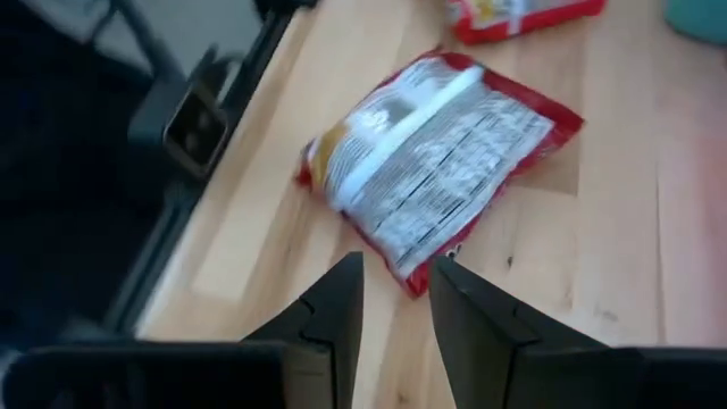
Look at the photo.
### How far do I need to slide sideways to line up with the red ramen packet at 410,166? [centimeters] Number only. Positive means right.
+1.4

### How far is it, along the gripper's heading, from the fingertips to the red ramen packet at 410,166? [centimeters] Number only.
9.0

